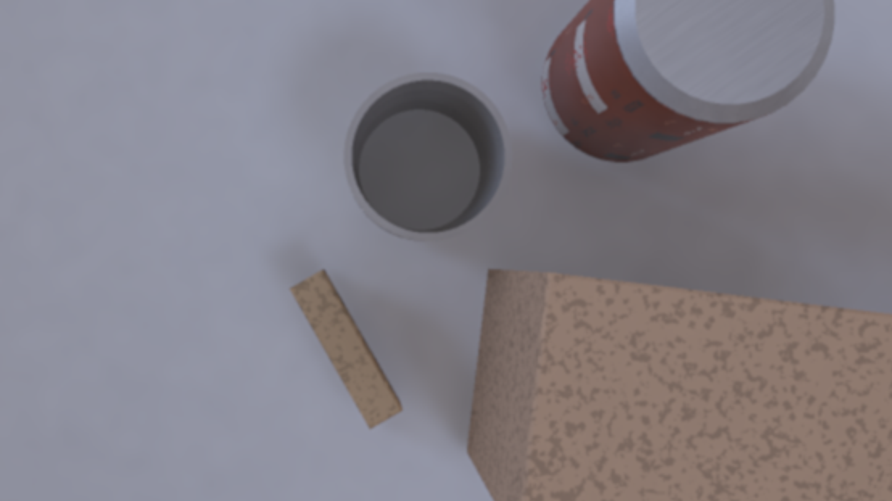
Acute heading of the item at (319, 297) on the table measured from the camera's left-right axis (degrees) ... 60
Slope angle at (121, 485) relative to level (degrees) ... 0
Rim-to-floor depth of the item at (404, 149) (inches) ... 2
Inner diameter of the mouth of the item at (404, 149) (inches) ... 2
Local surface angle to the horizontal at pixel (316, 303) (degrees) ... 0
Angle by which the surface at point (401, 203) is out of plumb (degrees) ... 90
